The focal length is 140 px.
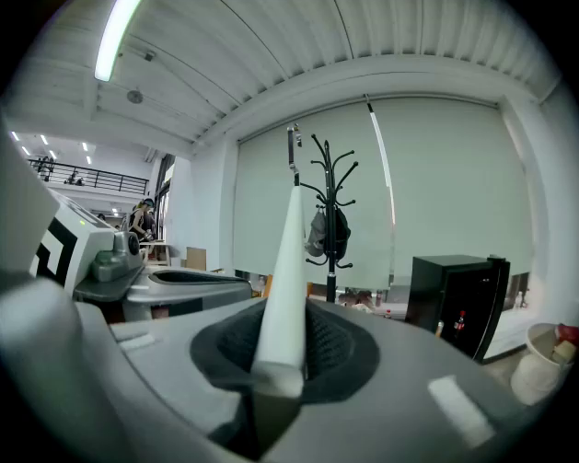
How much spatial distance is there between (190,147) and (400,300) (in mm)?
3766

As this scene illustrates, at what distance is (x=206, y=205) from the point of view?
176.4 centimetres

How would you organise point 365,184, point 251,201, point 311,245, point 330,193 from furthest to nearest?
point 251,201 > point 365,184 > point 311,245 > point 330,193

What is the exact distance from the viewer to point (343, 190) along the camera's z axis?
1128 mm

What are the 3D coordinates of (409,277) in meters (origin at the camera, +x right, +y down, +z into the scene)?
(0.934, 0.363, 0.867)

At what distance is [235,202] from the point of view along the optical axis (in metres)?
1.755

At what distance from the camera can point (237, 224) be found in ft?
5.662

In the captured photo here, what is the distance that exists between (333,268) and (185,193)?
9.064ft

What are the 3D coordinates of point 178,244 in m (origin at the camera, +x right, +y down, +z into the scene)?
(-2.172, 0.260, 2.289)

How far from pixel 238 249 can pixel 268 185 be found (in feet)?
2.874

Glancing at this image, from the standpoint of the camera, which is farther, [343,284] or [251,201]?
[251,201]

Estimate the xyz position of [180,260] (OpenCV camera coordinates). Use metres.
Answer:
(-1.967, 0.542, 2.125)

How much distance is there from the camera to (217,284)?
0.353ft

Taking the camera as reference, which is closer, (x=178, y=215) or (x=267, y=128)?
(x=267, y=128)

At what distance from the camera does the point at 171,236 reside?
2.502 m

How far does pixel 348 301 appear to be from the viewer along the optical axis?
121.2 centimetres

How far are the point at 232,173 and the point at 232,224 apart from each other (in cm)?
69.1

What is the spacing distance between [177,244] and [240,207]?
5.942 ft

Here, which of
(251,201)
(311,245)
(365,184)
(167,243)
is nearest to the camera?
(311,245)

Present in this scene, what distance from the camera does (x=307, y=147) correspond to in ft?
4.242

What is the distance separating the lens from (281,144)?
144.6cm

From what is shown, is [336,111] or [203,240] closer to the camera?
[336,111]

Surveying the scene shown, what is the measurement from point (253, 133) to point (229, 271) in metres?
1.884
